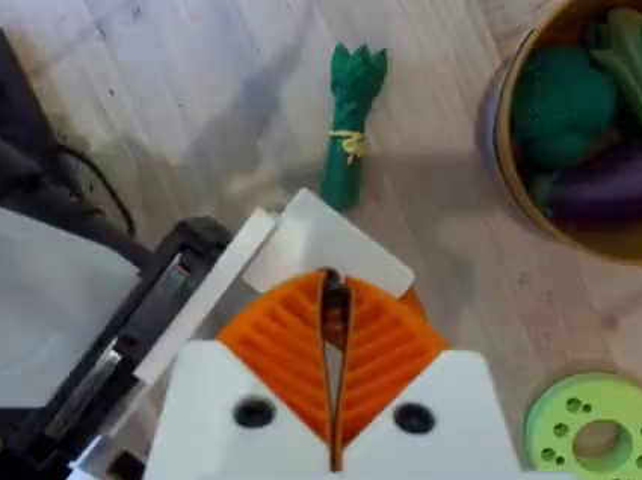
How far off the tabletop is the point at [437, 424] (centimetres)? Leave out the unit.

26.7

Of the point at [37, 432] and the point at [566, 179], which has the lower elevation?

point at [566, 179]

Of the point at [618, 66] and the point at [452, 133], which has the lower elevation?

point at [452, 133]

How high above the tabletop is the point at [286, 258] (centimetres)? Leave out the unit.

17.7

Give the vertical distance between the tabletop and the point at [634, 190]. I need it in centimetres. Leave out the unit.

4.4

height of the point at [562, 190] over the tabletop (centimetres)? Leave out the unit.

3.2

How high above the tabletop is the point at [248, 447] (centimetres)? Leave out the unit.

27.6

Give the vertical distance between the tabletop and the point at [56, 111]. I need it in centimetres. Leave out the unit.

0.0

